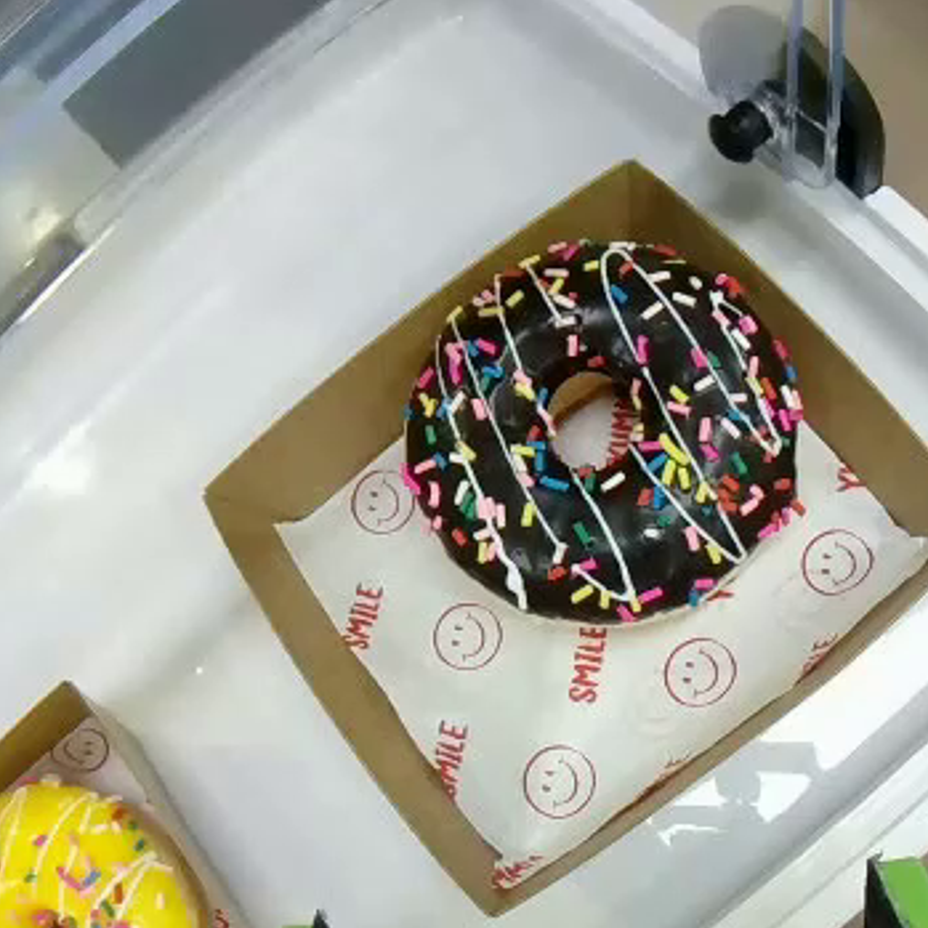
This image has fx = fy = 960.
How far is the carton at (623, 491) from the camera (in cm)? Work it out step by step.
True span ≈ 14.9 cm
Opposite edges: (331, 715), (826, 337)
Apparent span = √((826 - 331)² + (715 - 337)²) = 623 px
Depth = focal length × true span / apparent span = 960 × 14.9 / 623 = 23.0 cm
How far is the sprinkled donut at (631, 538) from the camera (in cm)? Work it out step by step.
True span ≈ 8.9 cm
Opposite edges: (452, 556), (752, 313)
Apparent span = √((752 - 452)² + (556 - 313)²) = 386 px
Depth = focal length × true span / apparent span = 960 × 8.9 / 386 = 22.1 cm
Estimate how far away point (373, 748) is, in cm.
22.4
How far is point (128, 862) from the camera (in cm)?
22.4
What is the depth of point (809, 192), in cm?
23.0
